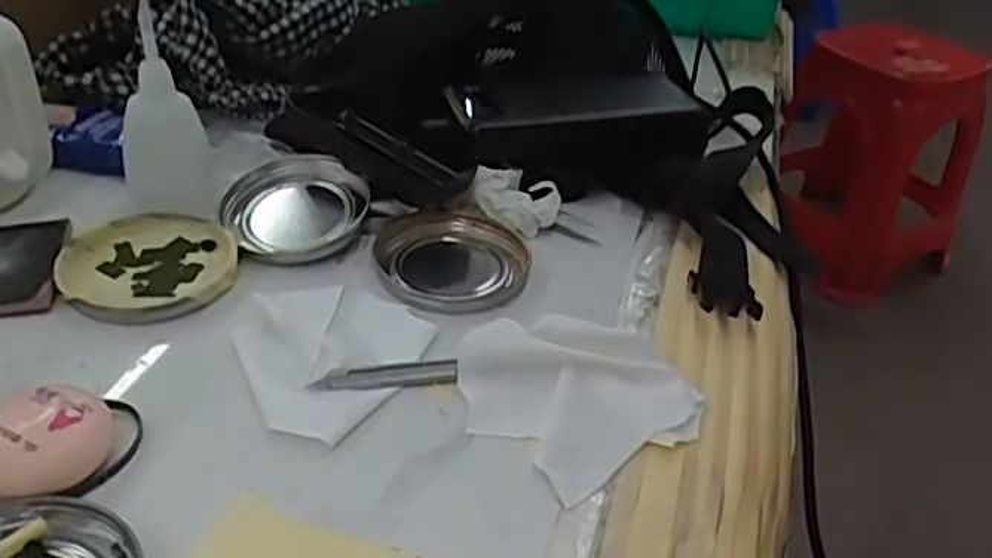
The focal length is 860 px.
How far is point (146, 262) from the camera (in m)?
0.407
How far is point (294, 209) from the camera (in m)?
0.445
